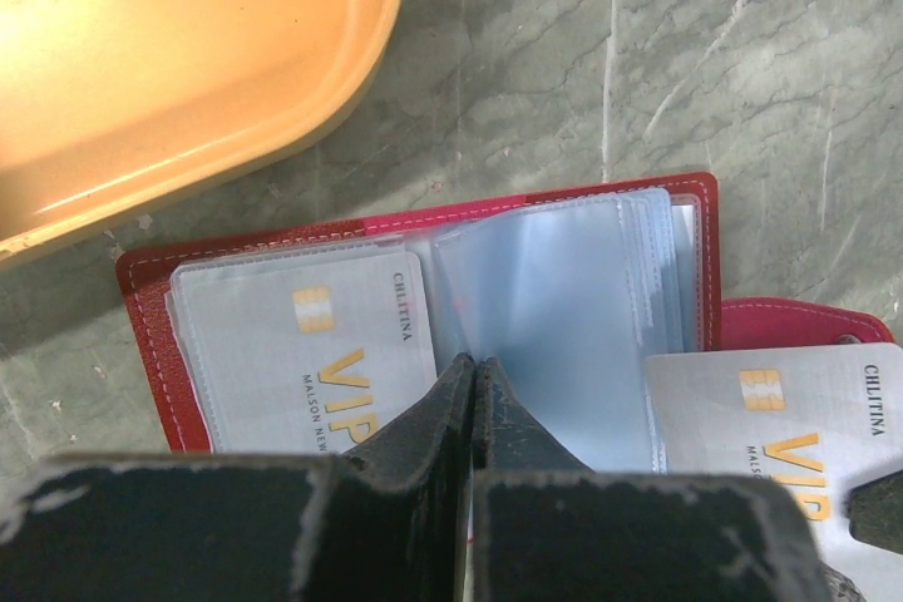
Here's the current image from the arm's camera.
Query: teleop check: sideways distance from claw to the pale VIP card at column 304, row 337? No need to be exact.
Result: left: 4 centimeters
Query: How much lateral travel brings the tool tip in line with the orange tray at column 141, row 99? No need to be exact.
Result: left: 7 centimeters
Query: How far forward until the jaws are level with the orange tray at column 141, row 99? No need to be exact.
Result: 3 centimeters
